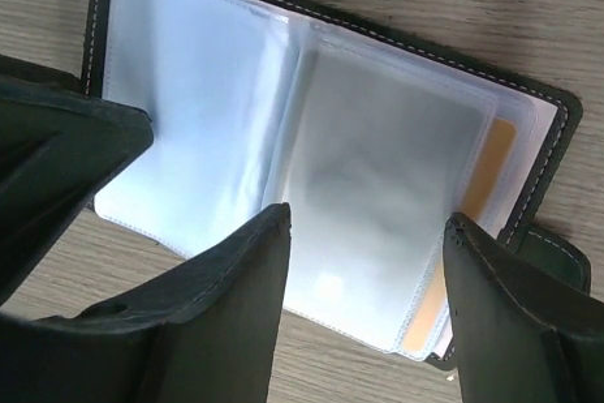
1. Side offset from my fingertips to the orange strip at (x=500, y=136)? Answer in a sentence.
To be in line with the orange strip at (x=500, y=136), the fingertips should slide 1.5in right.
2. If we only count the gripper's forward direction, how far is the card holder at (x=277, y=97) from the fingertips? Answer in a sentence.
The approach depth from the fingertips to the card holder at (x=277, y=97) is about 1.3in.
3. So is the card holder at (x=277, y=97) left of the fingers, or right of them? Answer in a sentence.
To line up with the card holder at (x=277, y=97), the gripper must shift left.
4. how far forward along the tool axis is the orange strip at (x=500, y=136) relative to the finger tips
Answer in a sentence.
Counting only the direction the gripper points, the orange strip at (x=500, y=136) is ahead of the jaw tips by 0.6in.
